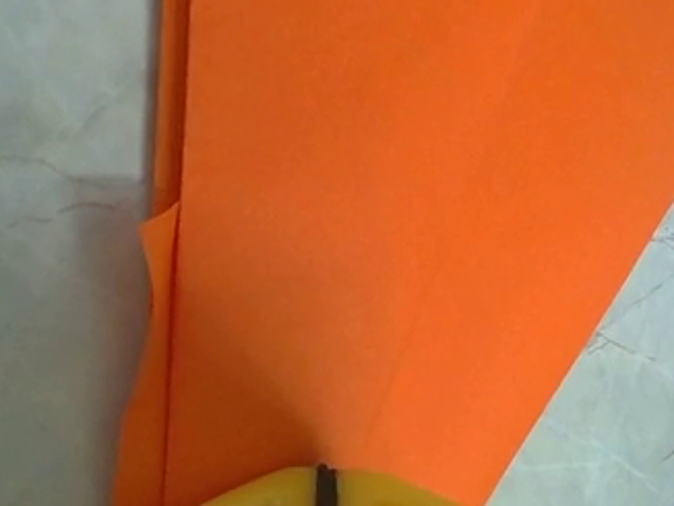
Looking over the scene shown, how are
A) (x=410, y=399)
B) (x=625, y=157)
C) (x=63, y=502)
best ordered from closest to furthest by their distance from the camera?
(x=63, y=502) < (x=410, y=399) < (x=625, y=157)

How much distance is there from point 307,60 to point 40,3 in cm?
2.8

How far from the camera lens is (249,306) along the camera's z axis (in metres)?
0.086

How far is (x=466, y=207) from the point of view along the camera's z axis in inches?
4.11

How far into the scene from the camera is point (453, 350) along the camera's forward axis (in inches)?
4.22

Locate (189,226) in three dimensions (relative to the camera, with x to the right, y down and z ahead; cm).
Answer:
(-1.5, -0.3, 8.0)

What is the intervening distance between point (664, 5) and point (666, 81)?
0.012 m

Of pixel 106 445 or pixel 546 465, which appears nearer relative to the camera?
pixel 106 445

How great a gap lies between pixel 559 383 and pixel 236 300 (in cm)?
6.1

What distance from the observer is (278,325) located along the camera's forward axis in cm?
8.9

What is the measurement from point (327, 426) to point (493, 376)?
0.095 feet

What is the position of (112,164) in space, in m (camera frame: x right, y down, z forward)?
(-0.021, -0.008, 0.075)

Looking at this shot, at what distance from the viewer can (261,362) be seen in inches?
3.47

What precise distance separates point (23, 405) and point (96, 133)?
0.026m

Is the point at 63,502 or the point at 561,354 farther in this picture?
the point at 561,354

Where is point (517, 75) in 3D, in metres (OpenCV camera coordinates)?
(0.024, -0.024, 0.107)

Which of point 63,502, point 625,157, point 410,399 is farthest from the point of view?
point 625,157

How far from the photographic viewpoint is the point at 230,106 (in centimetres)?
8.1

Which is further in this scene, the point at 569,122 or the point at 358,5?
the point at 569,122

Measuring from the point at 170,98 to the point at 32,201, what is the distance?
17mm

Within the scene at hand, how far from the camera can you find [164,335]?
0.082m

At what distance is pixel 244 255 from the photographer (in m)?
0.085

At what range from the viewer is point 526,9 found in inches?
4.17
